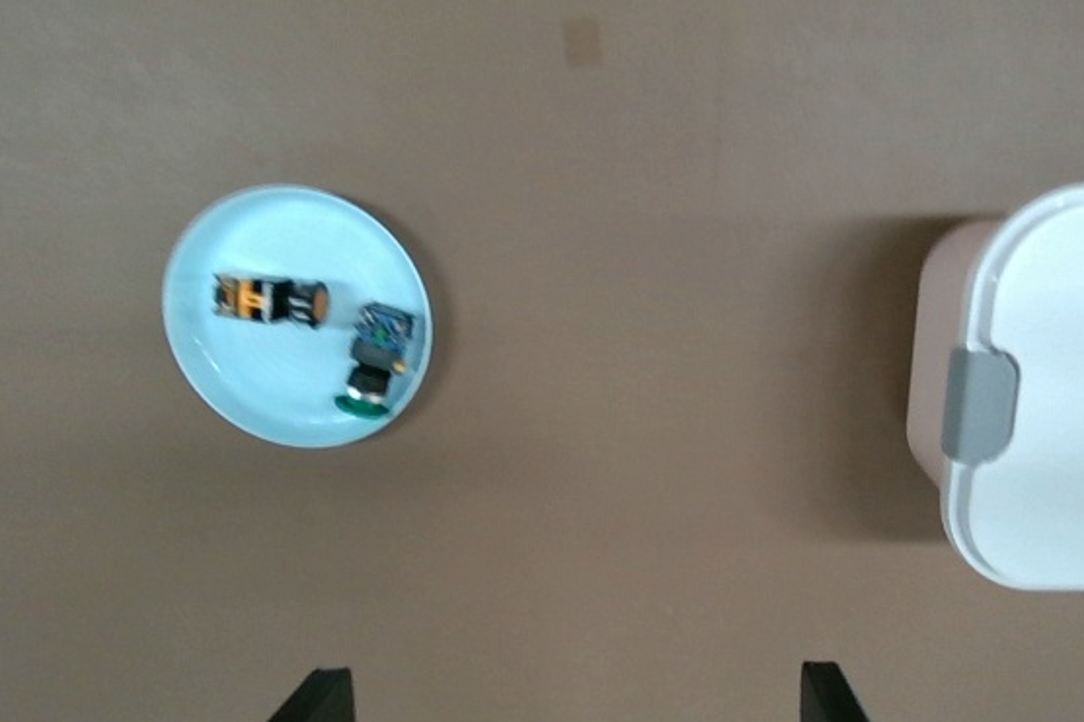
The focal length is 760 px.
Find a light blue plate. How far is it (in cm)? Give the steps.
Position in the image: (270, 379)
Endpoints: (209, 404), (384, 229)
Size in the image = √((384 − 209)² + (404 − 229)²) = 247 px
Physical size ≈ 18.4 cm
Distance from the camera = focal length × physical size / size in the image = 760 × 18.4 / 247 = 56.6 cm
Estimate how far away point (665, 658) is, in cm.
63.1
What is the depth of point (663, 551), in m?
0.605
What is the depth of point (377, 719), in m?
0.639
